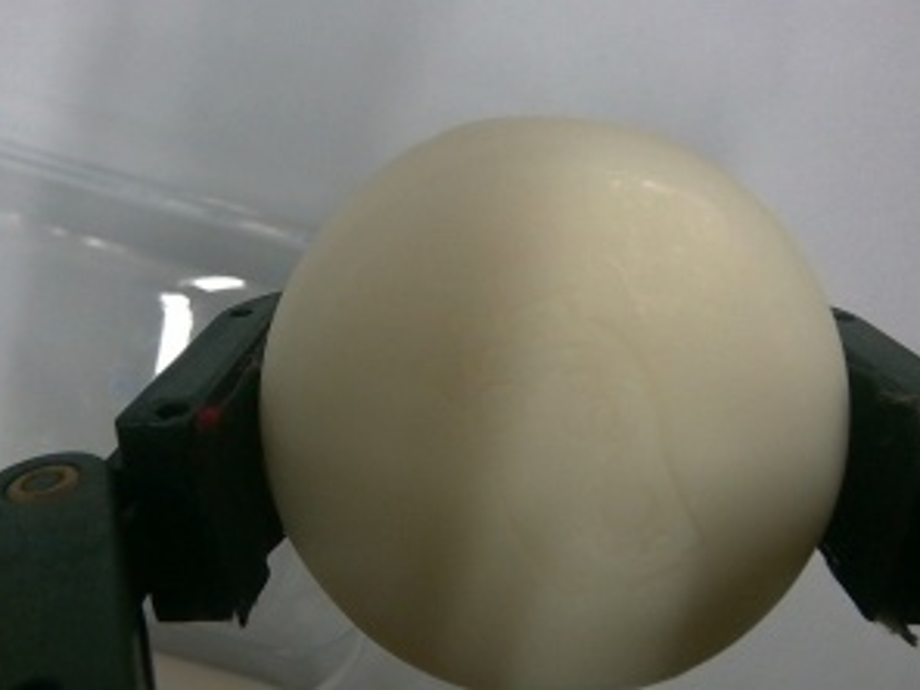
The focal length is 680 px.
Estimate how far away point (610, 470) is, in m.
0.069
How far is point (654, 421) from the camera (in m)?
0.068
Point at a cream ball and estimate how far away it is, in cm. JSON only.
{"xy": [557, 399], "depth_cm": 6.8}
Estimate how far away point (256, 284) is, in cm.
14.2
